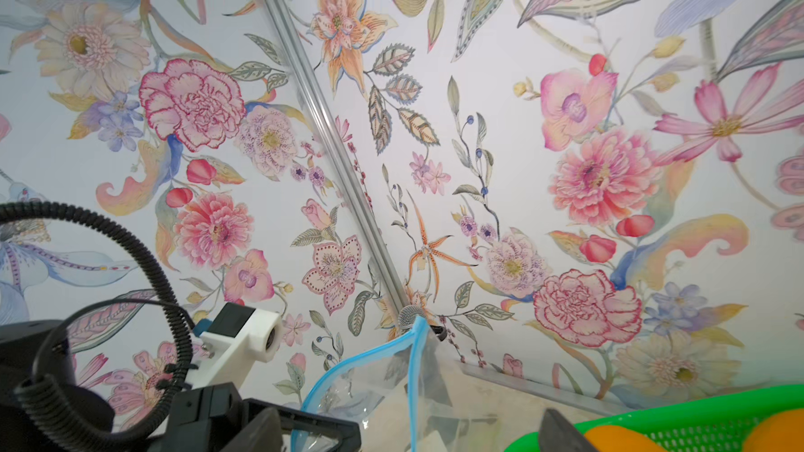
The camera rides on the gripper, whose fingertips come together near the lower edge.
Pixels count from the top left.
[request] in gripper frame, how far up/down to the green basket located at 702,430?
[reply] 8.3 inches down
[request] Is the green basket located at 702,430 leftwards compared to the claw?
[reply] no
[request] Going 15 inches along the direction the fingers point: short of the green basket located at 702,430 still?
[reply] no
